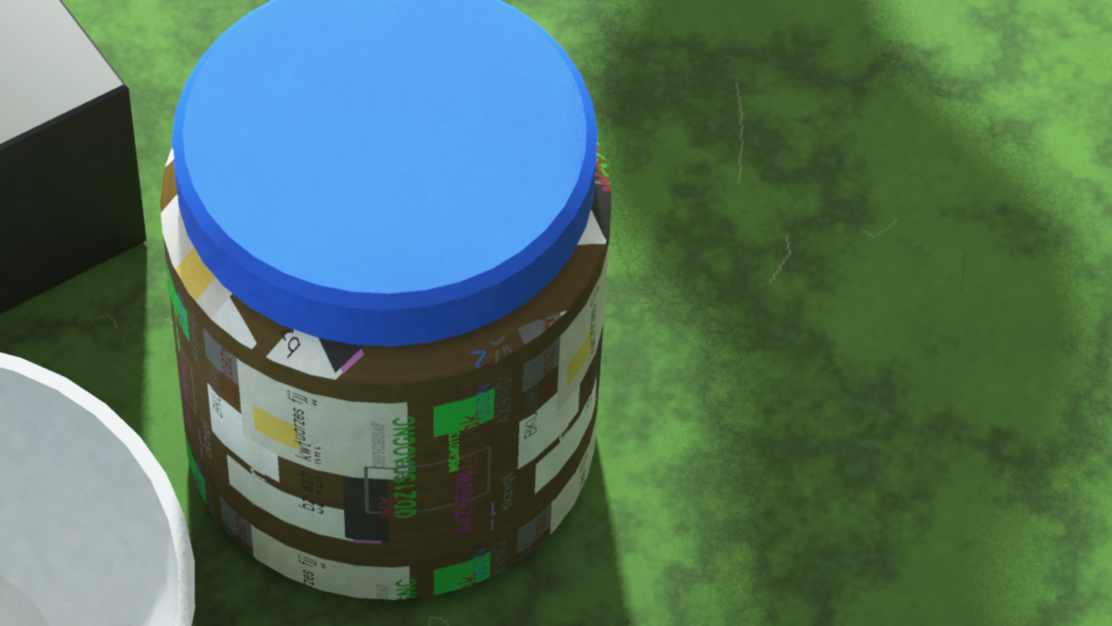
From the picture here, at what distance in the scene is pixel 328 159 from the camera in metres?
0.601

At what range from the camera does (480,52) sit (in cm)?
61.5

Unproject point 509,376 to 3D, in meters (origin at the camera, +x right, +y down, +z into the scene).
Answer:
(-0.008, 0.011, 0.608)

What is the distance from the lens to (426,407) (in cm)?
60.5

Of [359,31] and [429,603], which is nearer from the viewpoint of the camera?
[359,31]

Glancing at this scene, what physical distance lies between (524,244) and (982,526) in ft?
0.449

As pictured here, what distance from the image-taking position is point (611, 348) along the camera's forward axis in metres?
0.701

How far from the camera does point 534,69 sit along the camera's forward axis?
2.013ft

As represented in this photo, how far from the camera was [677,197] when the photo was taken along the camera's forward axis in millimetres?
724

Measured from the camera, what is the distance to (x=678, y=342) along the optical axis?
702mm

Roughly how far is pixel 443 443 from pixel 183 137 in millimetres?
72

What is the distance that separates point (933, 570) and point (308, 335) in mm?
147

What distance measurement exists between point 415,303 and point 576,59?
6.70 inches

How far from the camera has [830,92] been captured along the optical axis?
2.431 ft

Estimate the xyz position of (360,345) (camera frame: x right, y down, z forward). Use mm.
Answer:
(-34, 6, 597)

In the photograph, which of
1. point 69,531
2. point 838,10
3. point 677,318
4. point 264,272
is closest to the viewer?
point 264,272

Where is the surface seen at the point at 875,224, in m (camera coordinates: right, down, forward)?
(0.067, -0.019, 0.721)

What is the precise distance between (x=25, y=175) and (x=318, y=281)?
0.109 m

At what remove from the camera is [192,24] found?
74.7cm

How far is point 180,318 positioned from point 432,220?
0.058 metres

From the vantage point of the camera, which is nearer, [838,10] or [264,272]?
[264,272]

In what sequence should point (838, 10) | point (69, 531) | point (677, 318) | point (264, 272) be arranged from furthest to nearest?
point (838, 10) → point (677, 318) → point (69, 531) → point (264, 272)
